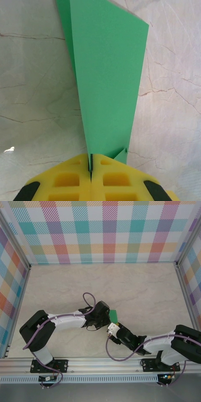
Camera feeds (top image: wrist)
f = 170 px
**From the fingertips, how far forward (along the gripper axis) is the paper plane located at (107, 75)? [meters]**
The paper plane located at (107, 75): 0.055 m.

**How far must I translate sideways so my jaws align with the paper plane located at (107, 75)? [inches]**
It's 0.5 in to the right.

